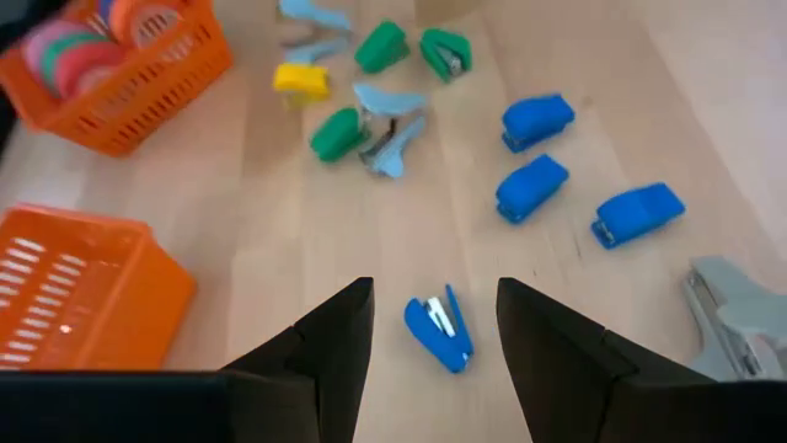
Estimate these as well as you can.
Q: How far left or right, up or down, and forward or back must the fingertips move to reach the grey staple remover at <732, 325>? Report lengths in centimeters.
A: 11.1 centimeters right, 2.7 centimeters down, 2.5 centimeters forward
Q: How does the arm need to move the fingertips, in the gripper frame, to reach the small blue staple remover at <439, 332>? Report lengths in centimeters.
A: 0.9 centimeters right, 5.5 centimeters down, 6.1 centimeters forward
